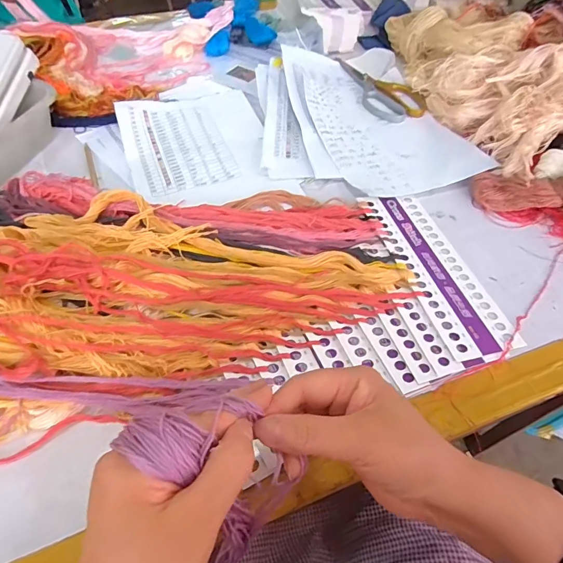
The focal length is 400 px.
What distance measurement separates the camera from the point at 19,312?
348 millimetres

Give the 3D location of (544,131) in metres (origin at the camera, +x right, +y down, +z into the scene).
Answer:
(0.350, -0.200, 0.531)

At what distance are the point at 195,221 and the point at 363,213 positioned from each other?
0.670 ft

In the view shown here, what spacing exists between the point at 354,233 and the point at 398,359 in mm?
159

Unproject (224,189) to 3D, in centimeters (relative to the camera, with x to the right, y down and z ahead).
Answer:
(-7.6, -12.3, 53.4)

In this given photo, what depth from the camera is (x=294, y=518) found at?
52.3 cm

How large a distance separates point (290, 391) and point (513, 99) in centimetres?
52.9

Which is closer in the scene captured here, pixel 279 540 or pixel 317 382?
pixel 317 382

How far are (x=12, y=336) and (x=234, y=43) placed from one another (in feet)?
2.305

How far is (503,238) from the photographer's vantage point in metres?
0.489

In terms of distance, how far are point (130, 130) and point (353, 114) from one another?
0.346 meters

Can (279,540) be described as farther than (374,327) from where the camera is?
Yes

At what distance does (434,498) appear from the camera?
0.756 feet

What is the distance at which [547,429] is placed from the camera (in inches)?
34.20

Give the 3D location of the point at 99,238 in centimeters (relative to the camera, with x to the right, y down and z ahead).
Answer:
(-19.2, -4.6, 42.1)

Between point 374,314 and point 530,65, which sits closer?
point 374,314

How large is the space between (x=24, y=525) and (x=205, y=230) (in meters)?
0.300

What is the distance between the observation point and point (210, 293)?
392 millimetres

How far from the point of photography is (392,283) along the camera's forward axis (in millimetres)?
426

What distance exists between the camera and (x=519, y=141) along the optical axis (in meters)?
0.546

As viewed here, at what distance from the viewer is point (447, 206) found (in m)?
0.517

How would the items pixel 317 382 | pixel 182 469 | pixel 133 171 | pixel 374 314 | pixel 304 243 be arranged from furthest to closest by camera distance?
pixel 133 171 → pixel 304 243 → pixel 374 314 → pixel 317 382 → pixel 182 469

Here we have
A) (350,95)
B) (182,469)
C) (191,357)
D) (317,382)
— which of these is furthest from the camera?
(350,95)
